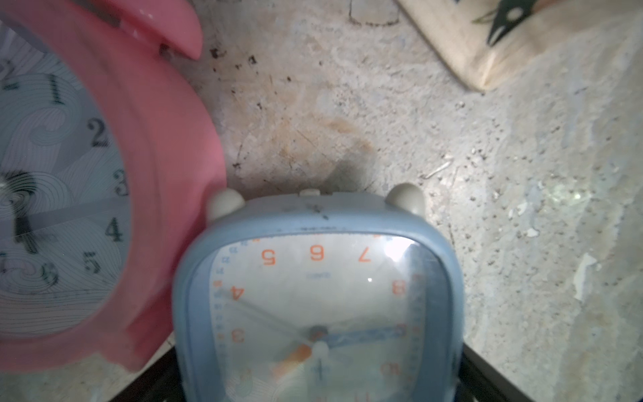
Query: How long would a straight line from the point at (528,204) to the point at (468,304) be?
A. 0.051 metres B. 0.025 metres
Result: A
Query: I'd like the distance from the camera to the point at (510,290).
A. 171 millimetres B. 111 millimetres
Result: B
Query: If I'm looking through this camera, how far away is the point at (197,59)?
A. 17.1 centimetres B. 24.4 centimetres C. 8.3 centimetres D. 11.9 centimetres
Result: C
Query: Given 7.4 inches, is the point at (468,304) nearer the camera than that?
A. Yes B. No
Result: A
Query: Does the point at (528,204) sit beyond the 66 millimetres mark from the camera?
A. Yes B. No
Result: A
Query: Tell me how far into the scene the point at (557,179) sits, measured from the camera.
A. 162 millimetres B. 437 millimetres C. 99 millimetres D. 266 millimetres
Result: C
